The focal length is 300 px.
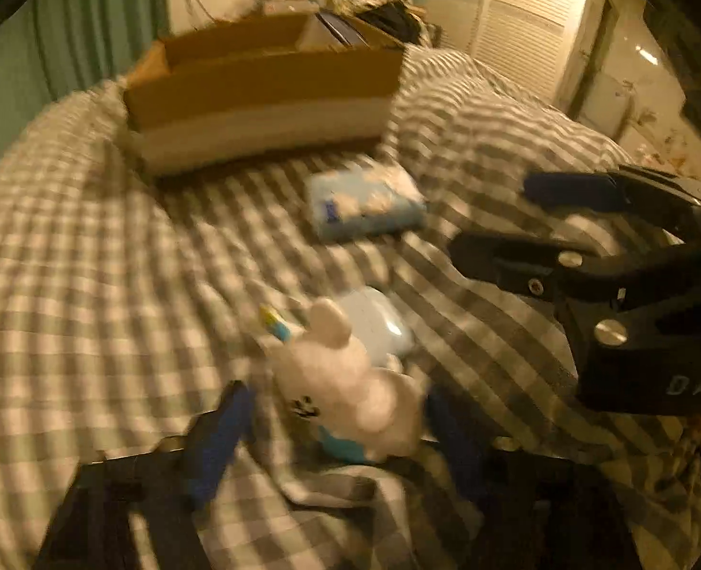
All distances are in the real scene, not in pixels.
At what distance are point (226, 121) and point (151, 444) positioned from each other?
0.21m

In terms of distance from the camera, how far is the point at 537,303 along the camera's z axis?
10.9 cm

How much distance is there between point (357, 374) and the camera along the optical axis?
0.10 metres

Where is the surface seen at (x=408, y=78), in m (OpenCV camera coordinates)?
(0.080, -0.278, 0.317)

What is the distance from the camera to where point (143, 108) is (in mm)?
138

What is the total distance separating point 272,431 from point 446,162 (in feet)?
0.65

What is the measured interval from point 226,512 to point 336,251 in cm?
15.2

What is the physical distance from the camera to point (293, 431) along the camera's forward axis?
0.11m

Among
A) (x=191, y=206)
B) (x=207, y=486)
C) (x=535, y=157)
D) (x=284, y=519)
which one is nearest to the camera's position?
(x=207, y=486)

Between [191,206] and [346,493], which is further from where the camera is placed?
[191,206]

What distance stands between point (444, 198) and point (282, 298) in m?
0.12

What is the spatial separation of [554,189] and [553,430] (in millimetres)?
115

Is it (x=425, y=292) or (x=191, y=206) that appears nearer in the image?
(x=425, y=292)

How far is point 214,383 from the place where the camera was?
0.389 ft

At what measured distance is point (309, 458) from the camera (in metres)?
0.10

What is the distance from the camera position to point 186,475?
0.186 ft

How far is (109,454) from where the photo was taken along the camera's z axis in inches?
2.62

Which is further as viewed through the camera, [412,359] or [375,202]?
[375,202]

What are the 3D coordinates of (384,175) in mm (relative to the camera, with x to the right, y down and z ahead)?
(24, -77, 197)

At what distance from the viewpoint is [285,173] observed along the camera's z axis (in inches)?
8.83

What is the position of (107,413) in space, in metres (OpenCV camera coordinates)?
(-0.097, 0.049, 0.079)

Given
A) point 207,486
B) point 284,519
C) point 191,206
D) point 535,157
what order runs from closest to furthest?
point 207,486 < point 284,519 < point 535,157 < point 191,206
